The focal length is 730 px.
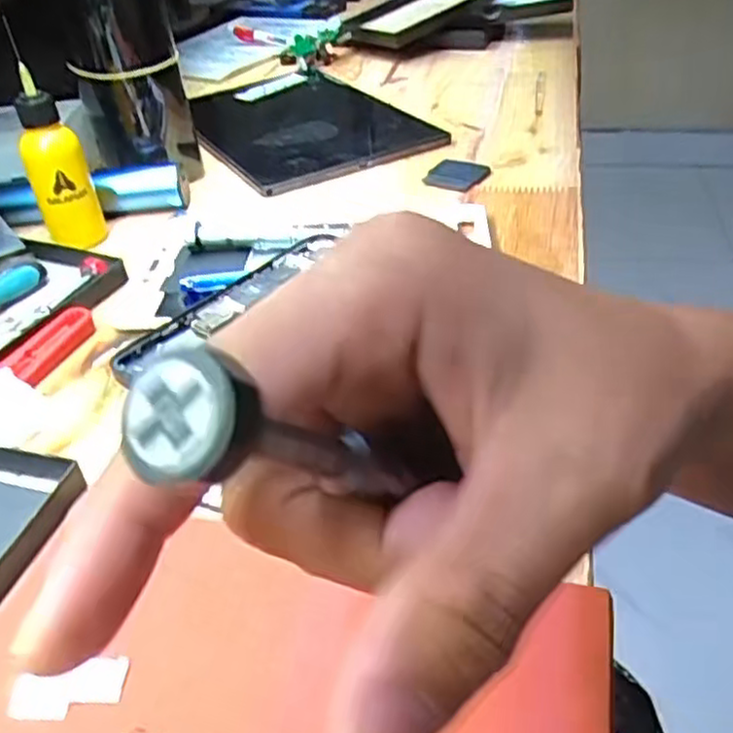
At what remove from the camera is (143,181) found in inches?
18.71

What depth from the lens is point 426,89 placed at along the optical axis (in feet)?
2.23

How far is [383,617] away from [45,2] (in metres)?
0.48

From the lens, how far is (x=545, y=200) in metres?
0.47

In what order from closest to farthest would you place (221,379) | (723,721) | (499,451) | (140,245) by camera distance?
(221,379), (499,451), (140,245), (723,721)

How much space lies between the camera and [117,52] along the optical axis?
1.573 ft

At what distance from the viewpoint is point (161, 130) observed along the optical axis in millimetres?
523

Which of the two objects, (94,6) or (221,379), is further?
(94,6)

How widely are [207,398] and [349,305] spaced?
1.63 inches

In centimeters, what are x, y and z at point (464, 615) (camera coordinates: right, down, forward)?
(1.5, 3.7, 10.9)

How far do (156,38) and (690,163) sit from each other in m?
1.61

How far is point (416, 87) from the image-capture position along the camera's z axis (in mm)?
674

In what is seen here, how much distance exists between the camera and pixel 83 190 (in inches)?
17.15

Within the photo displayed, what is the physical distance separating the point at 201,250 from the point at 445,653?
1.180 ft

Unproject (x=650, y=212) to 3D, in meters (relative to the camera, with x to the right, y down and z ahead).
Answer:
(0.690, -0.374, 1.764)

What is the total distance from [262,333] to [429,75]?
63.1 cm

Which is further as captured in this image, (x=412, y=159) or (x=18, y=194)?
(x=412, y=159)

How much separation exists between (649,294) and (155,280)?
159.6 centimetres

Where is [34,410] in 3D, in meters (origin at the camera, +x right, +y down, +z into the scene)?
(-0.151, 0.020, 0.330)

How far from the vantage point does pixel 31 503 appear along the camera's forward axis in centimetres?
28.5

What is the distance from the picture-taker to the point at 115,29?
18.70 inches

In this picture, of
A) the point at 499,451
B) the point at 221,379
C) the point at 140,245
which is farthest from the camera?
the point at 140,245

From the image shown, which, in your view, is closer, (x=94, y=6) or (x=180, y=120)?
(x=94, y=6)
